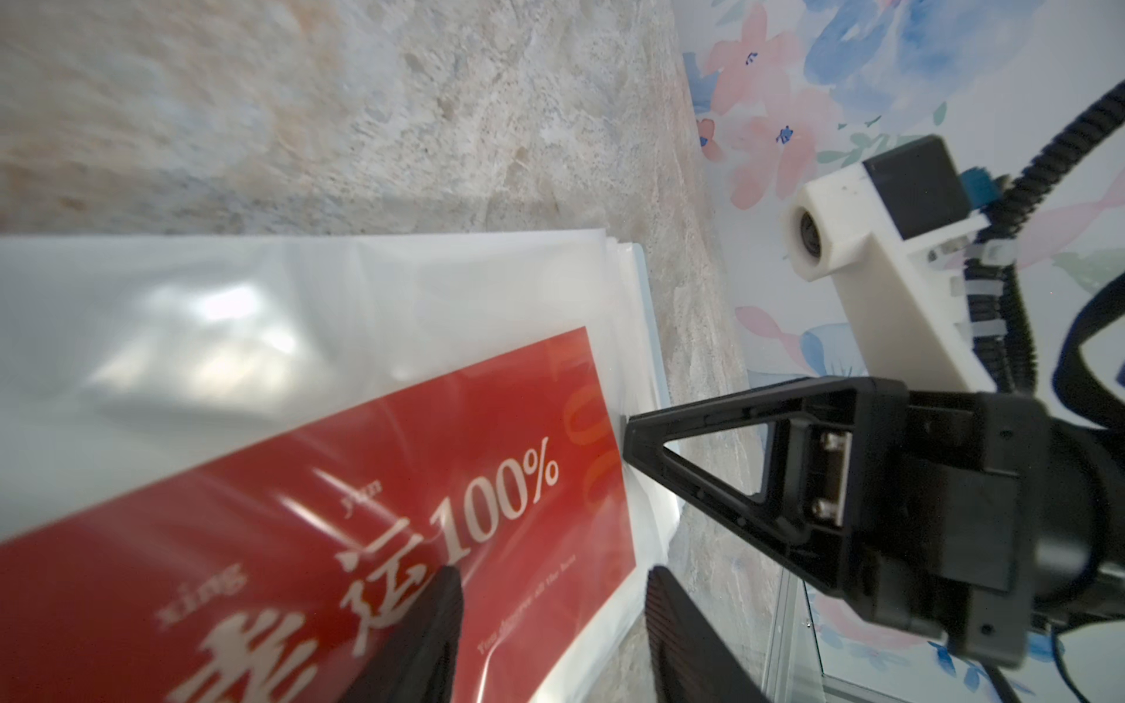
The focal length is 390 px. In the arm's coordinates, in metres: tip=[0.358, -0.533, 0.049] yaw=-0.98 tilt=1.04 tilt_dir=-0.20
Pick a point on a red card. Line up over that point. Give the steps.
Red card: at (490, 447)
Going straight down, the gripper lands at: (496, 563)
Error right in the image ≈ -0.004 m
Error up in the image ≈ 0.029 m
Image right, in the arm's axes = (cos(yaw), sin(yaw)) = (cos(-0.98), sin(-0.98)) = (0.557, -0.830)
Image up, in the arm's axes = (-sin(yaw), cos(yaw)) = (0.830, 0.557)
Move = error right × image right + error up × image up = -0.004 × (0.557, -0.830) + 0.029 × (0.830, 0.557) = (0.022, 0.019) m
New position = tip + move = (0.358, -0.533) + (0.022, 0.019) = (0.380, -0.514) m
Length of the move = √(0.022² + 0.019²) = 0.029 m
Already lined up (within 0.02 m)? 0.029 ≥ 0.02, so no
